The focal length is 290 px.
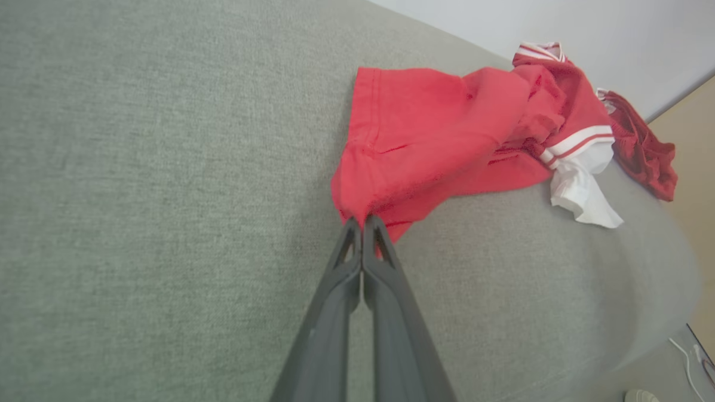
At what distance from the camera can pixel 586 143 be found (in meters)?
0.278

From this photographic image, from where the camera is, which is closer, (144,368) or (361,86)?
(144,368)

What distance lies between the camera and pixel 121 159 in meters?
0.128

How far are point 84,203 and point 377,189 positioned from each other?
0.126m

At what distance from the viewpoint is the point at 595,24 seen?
69.9cm

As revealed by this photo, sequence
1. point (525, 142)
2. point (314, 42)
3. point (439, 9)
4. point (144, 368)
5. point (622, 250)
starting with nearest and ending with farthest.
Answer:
point (144, 368) < point (314, 42) < point (525, 142) < point (622, 250) < point (439, 9)

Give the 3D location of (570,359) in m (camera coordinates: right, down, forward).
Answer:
(0.153, 0.114, 0.193)

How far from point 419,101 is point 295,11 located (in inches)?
5.53

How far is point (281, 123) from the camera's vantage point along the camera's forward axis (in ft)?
0.574

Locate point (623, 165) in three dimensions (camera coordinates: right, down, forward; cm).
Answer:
(40.1, -5.4, 41.9)

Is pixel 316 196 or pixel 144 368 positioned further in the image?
pixel 316 196

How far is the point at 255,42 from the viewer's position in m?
0.206

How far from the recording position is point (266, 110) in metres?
0.175

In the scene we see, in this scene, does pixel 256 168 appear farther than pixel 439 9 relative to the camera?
No

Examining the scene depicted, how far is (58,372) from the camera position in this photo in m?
0.090

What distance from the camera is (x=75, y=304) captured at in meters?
0.100

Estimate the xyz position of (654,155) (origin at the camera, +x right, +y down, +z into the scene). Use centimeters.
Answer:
(42.3, -6.6, 39.1)

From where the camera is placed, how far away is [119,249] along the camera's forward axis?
0.113 metres

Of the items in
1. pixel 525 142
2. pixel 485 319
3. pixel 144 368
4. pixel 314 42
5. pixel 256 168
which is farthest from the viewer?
pixel 525 142

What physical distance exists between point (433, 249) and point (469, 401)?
3.41 inches

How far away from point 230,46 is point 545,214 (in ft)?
0.934

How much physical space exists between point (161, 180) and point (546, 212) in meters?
0.289

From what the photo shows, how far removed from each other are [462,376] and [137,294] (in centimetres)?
16.4
